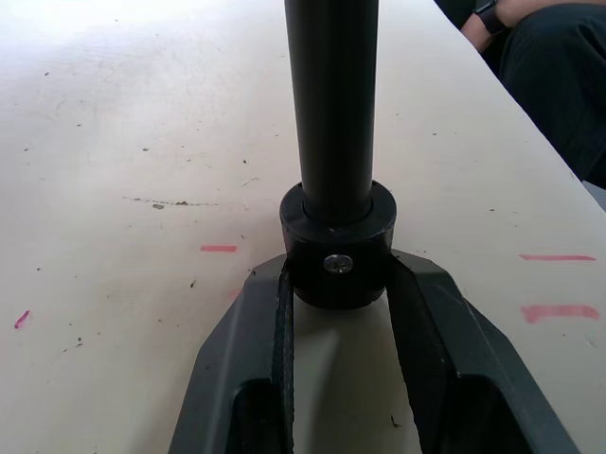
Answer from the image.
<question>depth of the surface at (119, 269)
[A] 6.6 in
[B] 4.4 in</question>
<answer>[B]</answer>
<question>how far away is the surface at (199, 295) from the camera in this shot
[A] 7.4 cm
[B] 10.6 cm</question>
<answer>[B]</answer>
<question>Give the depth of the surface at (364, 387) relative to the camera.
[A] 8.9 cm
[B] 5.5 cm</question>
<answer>[A]</answer>
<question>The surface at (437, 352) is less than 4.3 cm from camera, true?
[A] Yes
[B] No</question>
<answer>[B]</answer>
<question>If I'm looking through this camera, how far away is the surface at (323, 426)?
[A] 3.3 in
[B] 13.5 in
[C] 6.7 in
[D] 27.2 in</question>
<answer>[A]</answer>
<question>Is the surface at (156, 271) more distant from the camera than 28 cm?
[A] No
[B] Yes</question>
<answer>[A]</answer>
